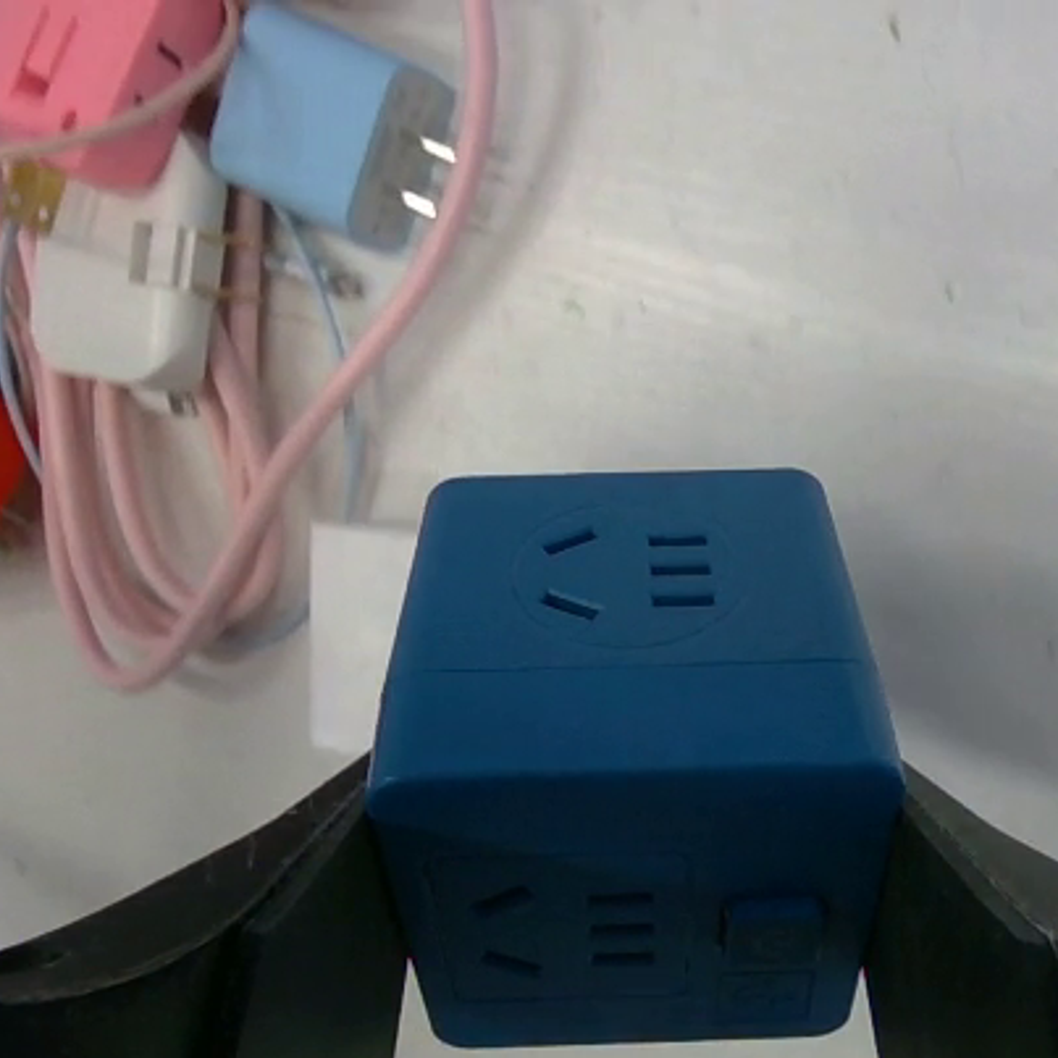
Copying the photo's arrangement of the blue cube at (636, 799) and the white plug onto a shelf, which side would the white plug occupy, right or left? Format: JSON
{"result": "left"}

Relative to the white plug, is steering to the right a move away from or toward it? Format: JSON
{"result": "away from"}

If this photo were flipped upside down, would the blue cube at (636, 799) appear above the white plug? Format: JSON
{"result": "yes"}

